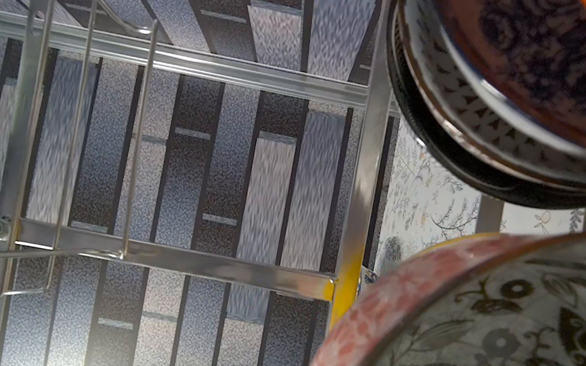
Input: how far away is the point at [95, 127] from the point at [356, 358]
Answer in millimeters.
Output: roughly 836mm
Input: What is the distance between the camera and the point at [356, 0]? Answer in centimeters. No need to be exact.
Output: roughly 51cm
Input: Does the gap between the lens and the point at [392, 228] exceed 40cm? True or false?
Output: true
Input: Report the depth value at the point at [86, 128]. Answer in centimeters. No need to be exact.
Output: roughly 78cm
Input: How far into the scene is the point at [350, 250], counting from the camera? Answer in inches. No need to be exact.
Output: roughly 7in
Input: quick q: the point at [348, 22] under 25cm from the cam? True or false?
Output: false
